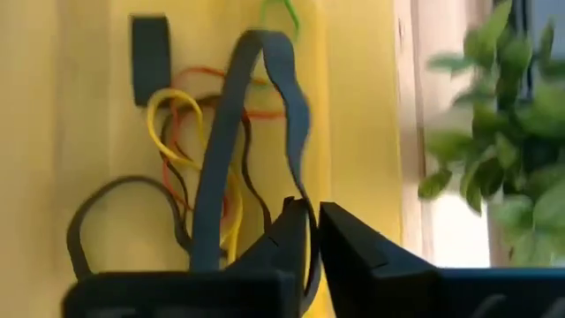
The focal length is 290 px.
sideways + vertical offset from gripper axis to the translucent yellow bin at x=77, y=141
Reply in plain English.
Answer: The offset is 13.0 cm left and 0.9 cm up.
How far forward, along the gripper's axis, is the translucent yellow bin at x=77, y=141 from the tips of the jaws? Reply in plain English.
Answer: Something like 5.7 cm.
